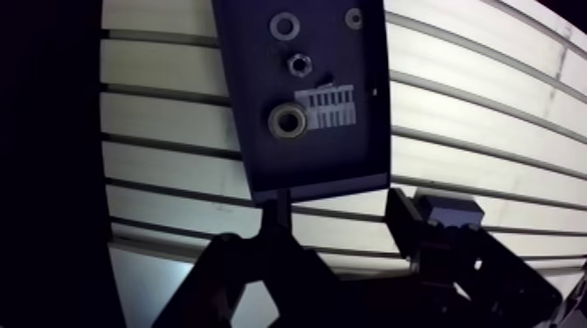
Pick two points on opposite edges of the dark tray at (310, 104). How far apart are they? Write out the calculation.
Physical size ≈ 12.7 cm
Edge pixels: (230, 102), (389, 90)
Apparent size = √((389 − 230)² + (102 − 90)²) = 159 px
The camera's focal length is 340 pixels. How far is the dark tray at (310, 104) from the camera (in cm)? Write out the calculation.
Distance = focal length × physical size ÷ apparent size = 340 × 12.7 ÷ 159 = 27.2 cm
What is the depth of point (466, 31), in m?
0.255
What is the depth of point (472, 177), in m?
0.326
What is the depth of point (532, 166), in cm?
32.6
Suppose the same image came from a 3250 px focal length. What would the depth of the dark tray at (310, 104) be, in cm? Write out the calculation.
Distance = focal length × physical size ÷ apparent size = 3250 × 12.7 ÷ 159 = 259.6 cm
